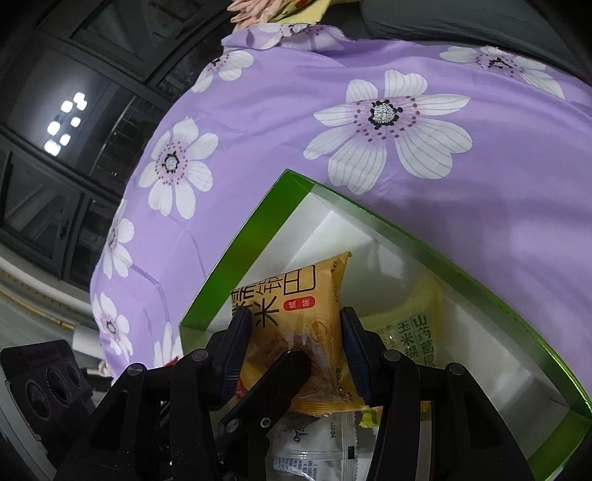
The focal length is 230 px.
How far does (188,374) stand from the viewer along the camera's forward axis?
6.4 centimetres

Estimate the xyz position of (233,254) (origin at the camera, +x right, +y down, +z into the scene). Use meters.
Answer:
(-0.056, 0.001, 0.206)

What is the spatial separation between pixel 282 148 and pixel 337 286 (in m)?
0.313

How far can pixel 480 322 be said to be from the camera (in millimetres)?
105

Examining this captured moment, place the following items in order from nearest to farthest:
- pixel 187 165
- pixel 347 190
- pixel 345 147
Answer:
1. pixel 347 190
2. pixel 345 147
3. pixel 187 165

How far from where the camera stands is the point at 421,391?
6.1 centimetres

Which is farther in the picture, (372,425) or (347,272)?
(347,272)

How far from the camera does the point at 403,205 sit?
7.27 inches

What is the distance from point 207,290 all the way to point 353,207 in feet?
0.524

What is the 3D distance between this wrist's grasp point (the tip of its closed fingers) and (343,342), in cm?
3.5

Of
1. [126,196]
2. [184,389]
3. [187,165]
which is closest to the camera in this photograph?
[184,389]

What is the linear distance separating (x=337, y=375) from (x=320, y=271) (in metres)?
0.053

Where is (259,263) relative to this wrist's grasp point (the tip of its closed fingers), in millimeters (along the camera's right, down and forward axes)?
(-36, -26, 97)

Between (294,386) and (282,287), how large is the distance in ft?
0.168

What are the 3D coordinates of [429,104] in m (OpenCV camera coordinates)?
(0.165, -0.182, 0.199)

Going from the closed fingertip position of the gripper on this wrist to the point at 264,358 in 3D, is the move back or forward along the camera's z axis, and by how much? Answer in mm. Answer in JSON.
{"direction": "back", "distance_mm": 19}

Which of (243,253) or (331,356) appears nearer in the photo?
(331,356)

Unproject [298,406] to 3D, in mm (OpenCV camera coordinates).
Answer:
(2, 85, 107)

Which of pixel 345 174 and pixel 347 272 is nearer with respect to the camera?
pixel 347 272

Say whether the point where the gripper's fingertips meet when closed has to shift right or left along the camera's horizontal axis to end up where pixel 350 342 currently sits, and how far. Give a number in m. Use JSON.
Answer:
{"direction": "right", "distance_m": 0.024}

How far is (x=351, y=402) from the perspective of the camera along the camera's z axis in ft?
0.327

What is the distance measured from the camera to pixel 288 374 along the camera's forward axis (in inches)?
3.65

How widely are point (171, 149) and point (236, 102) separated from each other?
19.3 centimetres

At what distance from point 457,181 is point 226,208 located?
0.361 metres

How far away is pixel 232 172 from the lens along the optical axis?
1.392ft

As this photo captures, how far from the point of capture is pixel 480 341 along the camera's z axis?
0.100 meters

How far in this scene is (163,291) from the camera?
0.484 m
